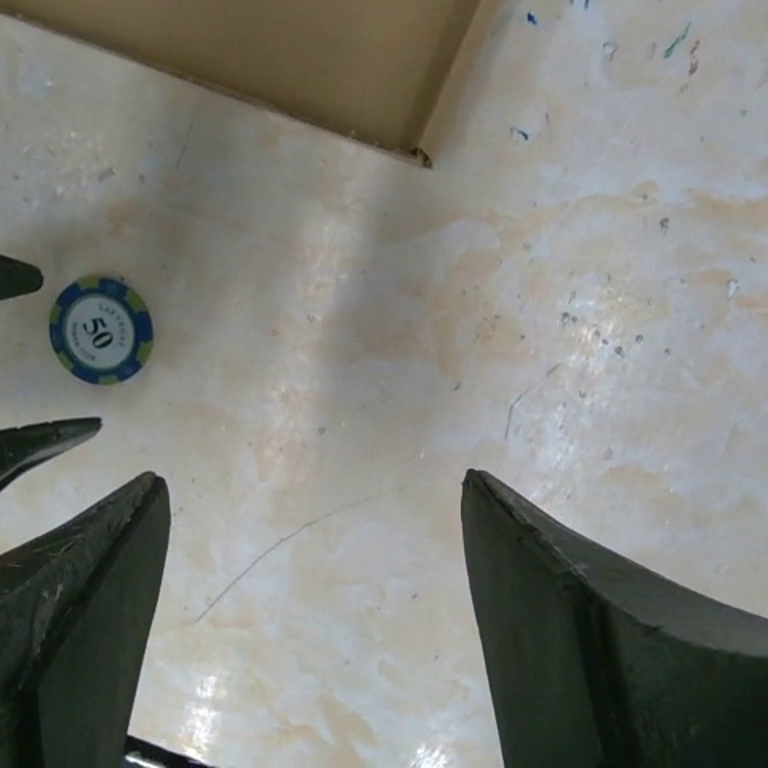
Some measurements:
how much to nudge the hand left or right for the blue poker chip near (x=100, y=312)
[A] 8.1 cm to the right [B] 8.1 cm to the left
B
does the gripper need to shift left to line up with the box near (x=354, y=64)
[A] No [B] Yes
A
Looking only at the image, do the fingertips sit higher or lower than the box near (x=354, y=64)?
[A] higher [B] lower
B
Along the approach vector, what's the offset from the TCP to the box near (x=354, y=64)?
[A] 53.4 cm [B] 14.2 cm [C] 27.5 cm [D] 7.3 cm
B
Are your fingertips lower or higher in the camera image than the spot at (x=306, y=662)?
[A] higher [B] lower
A
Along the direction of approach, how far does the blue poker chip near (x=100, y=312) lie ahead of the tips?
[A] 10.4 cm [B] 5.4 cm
A
